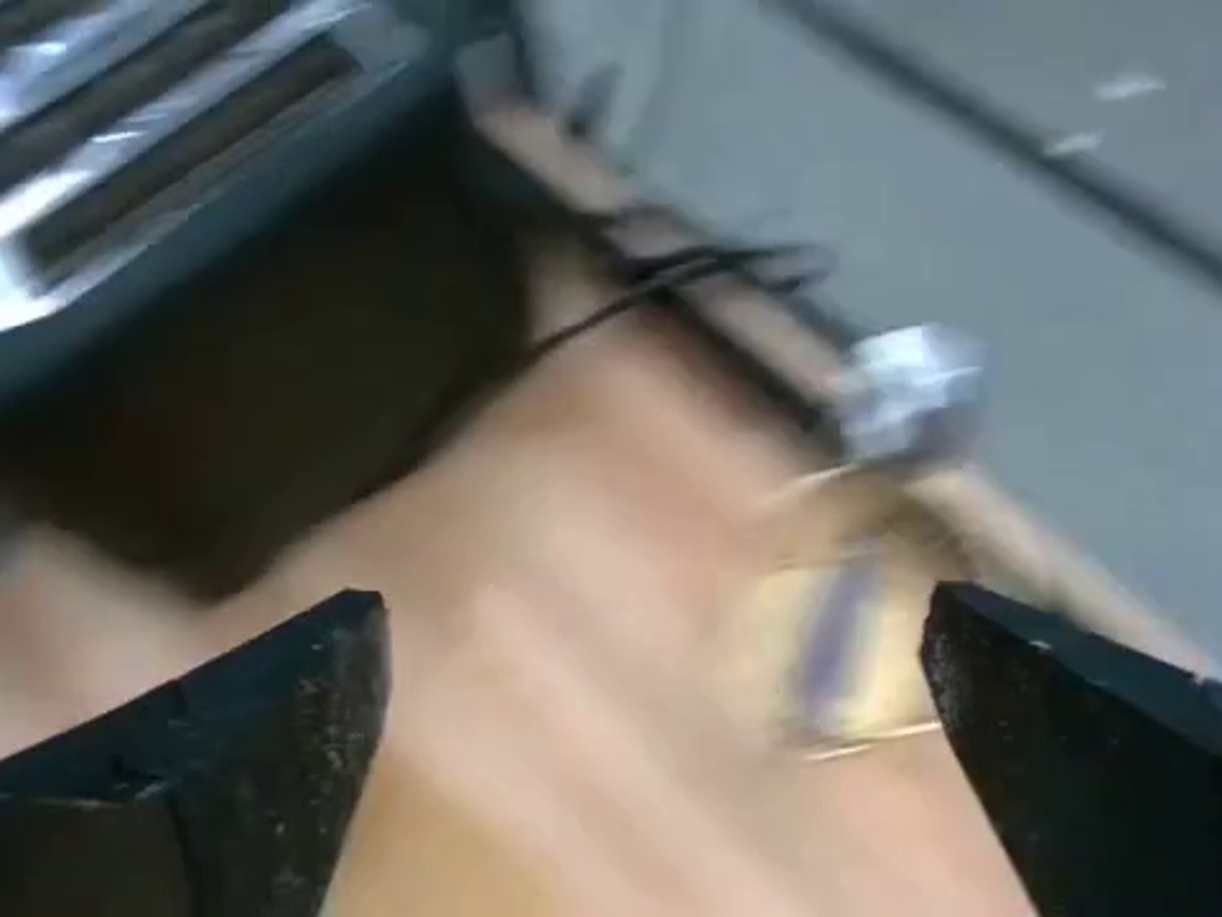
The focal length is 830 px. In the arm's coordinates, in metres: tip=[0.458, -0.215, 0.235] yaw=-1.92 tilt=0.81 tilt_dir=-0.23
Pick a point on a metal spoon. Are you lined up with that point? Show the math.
Metal spoon: at (902, 396)
Going straight down, the gripper lands at: (691, 766)
Error right in the picture ≈ 0.066 m
Error up in the picture ≈ 0.088 m
Picture right, in the arm's axes = (cos(yaw), sin(yaw)) = (cos(-1.92), sin(-1.92)) = (-0.342, -0.940)
Picture up, in the arm's axes = (-sin(yaw), cos(yaw)) = (0.940, -0.342)
Move = error right * picture right + error up * picture up = 0.066 * (-0.342, -0.940) + 0.088 * (0.940, -0.342) = (0.060, -0.092) m
Goal = tip + move = (0.458, -0.215) + (0.060, -0.092) = (0.518, -0.307) m
Distance to move = sqrt(0.060^2 + (-0.092)^2) = 0.110 m
Lined up (within 0.02 m)? 0.110 >= 0.02, so no
